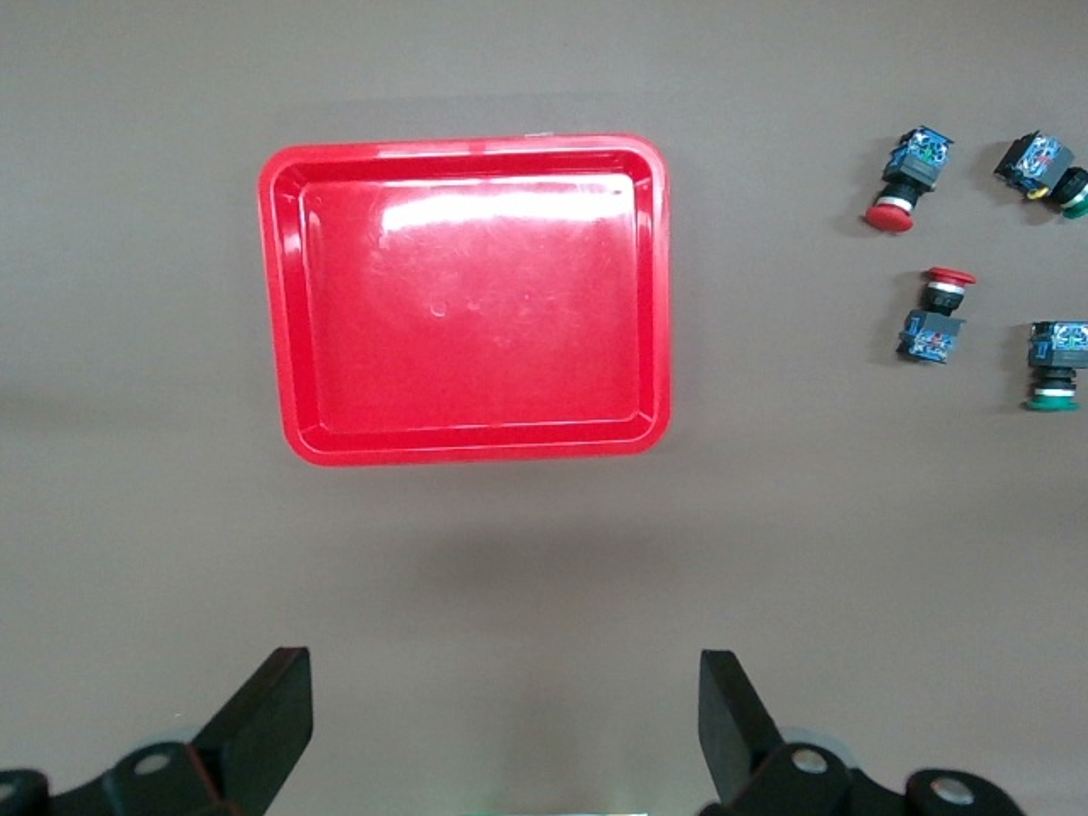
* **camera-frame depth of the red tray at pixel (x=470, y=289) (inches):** 22.3
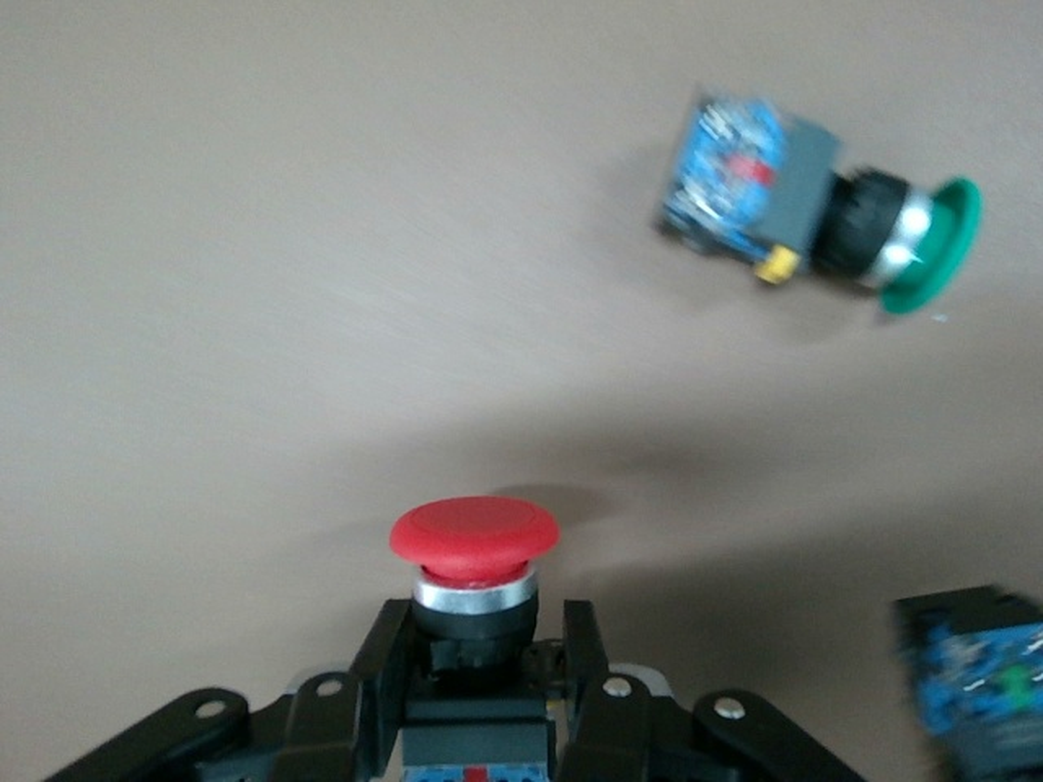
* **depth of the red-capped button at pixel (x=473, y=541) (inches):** 5.3
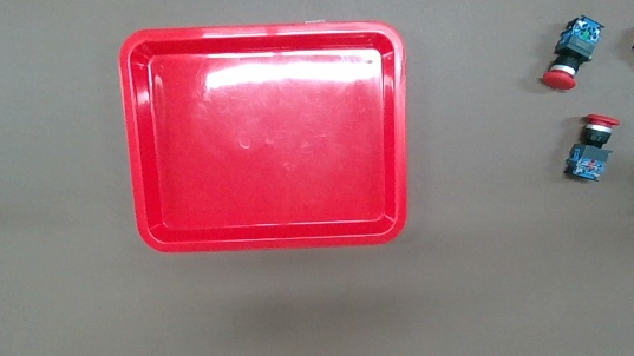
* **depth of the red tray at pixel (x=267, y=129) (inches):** 22.2
